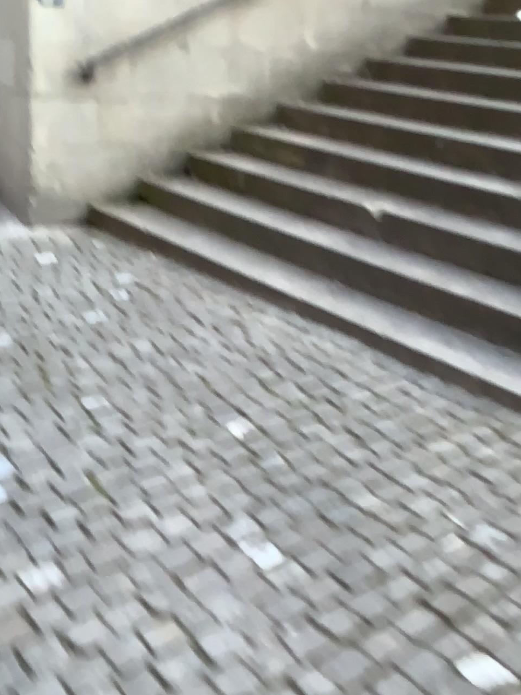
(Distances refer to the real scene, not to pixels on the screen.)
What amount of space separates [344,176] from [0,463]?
9.87 ft

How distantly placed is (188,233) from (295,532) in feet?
8.74

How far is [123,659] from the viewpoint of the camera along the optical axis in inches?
74.6

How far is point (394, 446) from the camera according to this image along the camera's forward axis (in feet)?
9.33

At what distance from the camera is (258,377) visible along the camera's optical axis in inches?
131

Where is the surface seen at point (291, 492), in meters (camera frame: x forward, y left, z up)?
(2.56, -0.09, -0.43)

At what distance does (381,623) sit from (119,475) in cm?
93

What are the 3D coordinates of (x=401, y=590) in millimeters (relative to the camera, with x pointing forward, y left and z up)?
(2151, -347, -596)

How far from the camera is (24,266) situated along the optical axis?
4.52 meters

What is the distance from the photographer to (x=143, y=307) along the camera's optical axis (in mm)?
4055

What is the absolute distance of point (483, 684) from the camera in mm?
1871

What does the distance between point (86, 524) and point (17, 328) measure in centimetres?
161

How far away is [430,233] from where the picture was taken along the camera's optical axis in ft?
13.8

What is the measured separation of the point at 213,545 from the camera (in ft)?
7.50

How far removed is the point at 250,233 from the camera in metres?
4.60

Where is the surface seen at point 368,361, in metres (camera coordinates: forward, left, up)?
(3.51, -0.44, -0.05)
